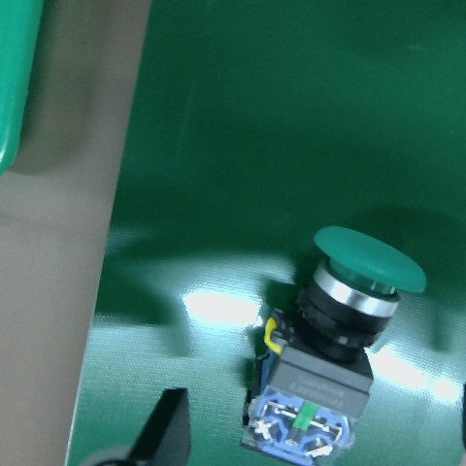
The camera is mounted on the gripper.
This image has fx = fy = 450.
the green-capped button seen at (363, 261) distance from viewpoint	134 millimetres.
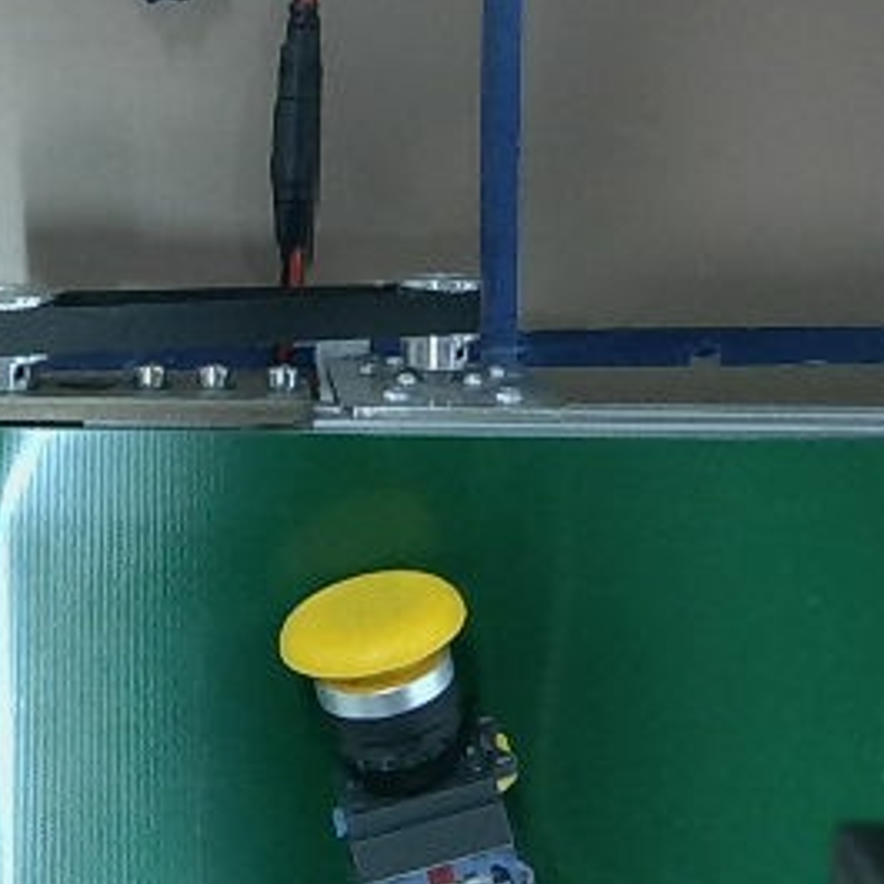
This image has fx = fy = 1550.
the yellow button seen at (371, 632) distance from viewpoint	324 millimetres.
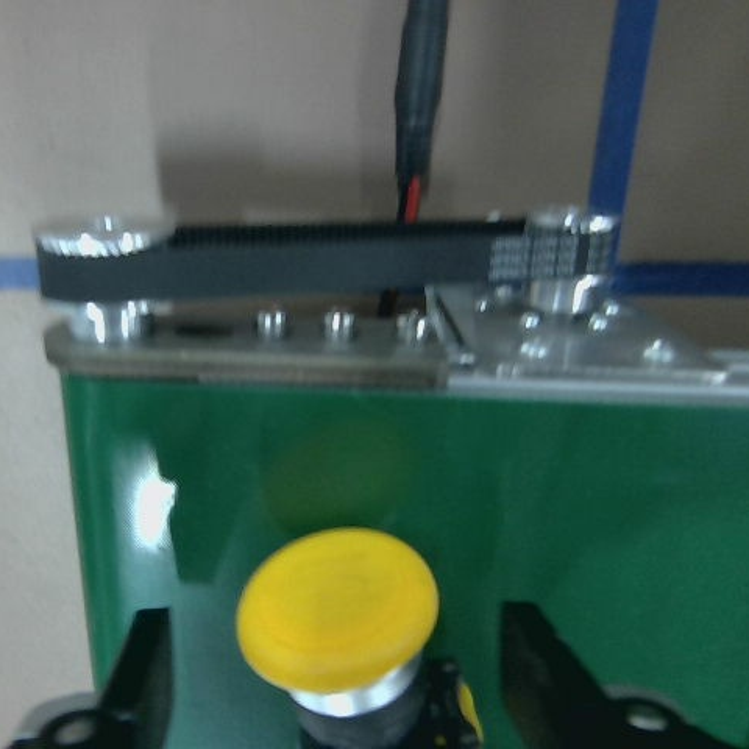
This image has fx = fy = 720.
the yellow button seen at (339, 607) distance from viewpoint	148 millimetres.
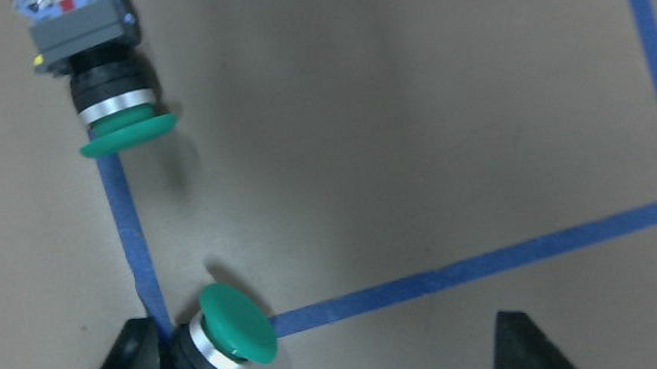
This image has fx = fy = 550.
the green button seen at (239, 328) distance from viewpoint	206 millimetres.
